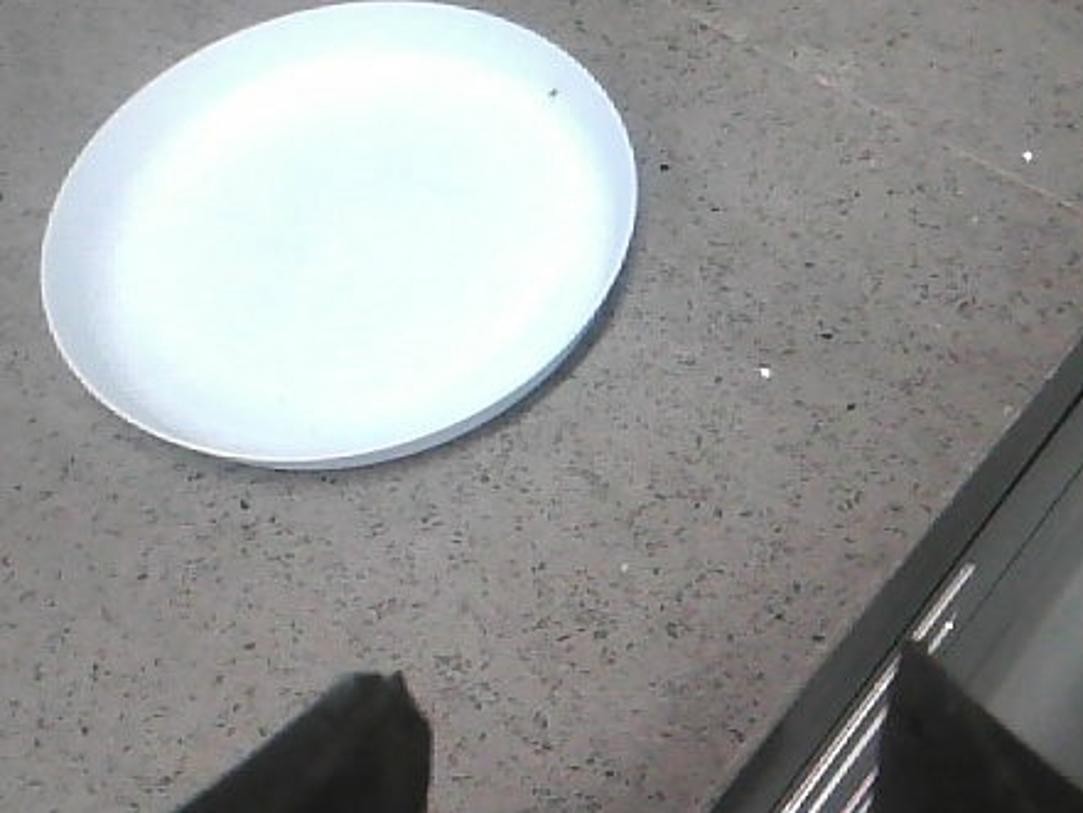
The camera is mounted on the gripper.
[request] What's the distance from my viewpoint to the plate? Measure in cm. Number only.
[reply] 39.0
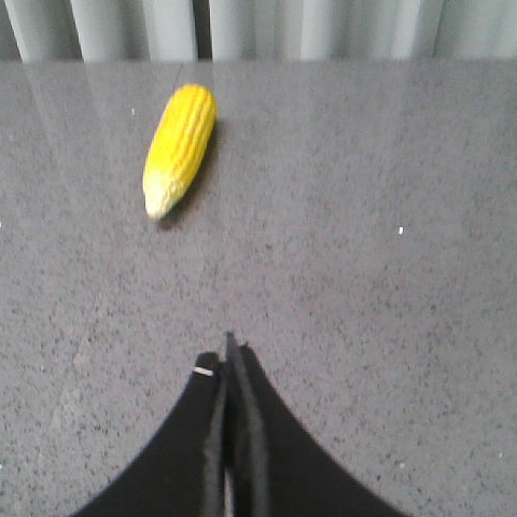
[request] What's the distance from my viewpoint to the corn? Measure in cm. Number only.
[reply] 46.7
